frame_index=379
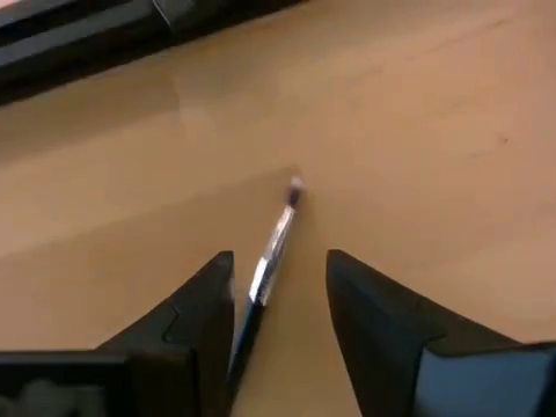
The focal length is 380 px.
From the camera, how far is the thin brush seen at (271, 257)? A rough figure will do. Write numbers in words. Thirteen centimetres.
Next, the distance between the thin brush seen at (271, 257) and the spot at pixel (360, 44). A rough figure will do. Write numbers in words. Eight centimetres.
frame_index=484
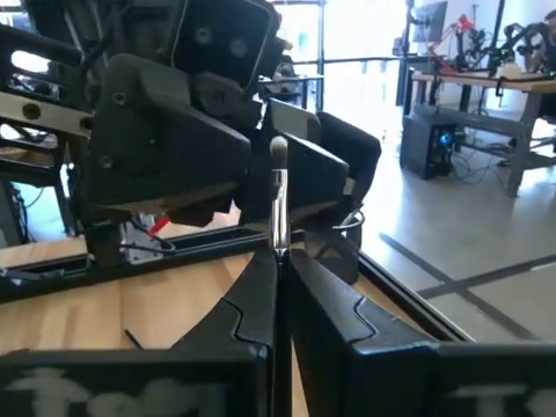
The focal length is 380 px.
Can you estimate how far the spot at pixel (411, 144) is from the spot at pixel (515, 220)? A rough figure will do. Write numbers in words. One hundred fourteen centimetres.
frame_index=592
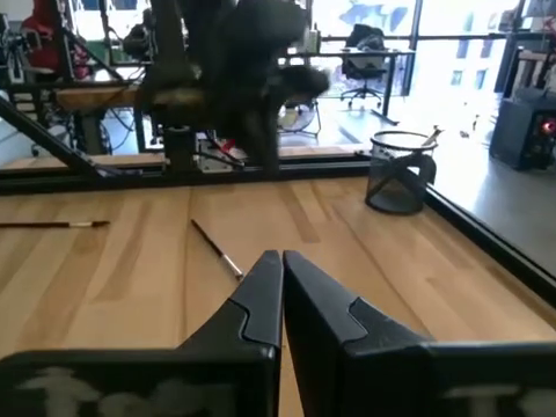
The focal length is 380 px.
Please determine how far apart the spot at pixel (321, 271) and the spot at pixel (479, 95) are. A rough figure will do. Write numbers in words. Five hundred two centimetres.
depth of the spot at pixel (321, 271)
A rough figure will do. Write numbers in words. Nine centimetres.
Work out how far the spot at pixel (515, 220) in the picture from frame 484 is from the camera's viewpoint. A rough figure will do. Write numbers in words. Two hundred fifty-eight centimetres.
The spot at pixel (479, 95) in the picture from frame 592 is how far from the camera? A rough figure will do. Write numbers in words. Four hundred thirty-eight centimetres.
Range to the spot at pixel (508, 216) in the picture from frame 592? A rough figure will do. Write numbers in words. Two hundred thirty-seven centimetres.
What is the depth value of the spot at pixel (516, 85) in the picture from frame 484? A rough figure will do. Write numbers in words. Two hundred sixty-eight centimetres.
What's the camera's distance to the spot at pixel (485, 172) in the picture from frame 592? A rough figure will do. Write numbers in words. Three hundred four centimetres.
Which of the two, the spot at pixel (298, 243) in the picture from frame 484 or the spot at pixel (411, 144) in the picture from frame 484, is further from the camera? The spot at pixel (411, 144) in the picture from frame 484.
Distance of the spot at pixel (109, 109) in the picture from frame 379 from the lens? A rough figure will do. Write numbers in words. Thirteen centimetres.
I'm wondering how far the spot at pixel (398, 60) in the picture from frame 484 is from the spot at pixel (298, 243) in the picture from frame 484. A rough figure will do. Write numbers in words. Three hundred eighty-eight centimetres.
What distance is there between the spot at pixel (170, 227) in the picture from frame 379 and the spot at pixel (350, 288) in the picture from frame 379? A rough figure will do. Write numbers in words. Seven centimetres.
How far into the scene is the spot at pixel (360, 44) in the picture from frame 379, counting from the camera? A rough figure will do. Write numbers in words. Thirteen centimetres.
